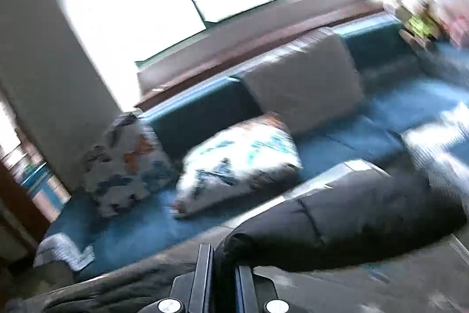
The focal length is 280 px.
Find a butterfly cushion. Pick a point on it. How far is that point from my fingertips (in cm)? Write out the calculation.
Where the fingertips would meet: at (220, 257), depth ≈ 12.9 cm
Butterfly cushion: at (255, 154), depth ≈ 117.0 cm
Ahead = object depth - fingertip depth = 117.0 - 12.9 = 104.1 cm
Right of the fingertips ≈ 15.7 cm
Down from the fingertips ≈ -15.1 cm
Distance = sqrt(ahead^2 + right^2 + down^2) = sqrt(104.1^2 + 15.7^2 + (-15.1)^2) = 106.4 cm
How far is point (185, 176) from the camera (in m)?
1.33
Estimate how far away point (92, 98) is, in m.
1.62
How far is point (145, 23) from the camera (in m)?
2.04
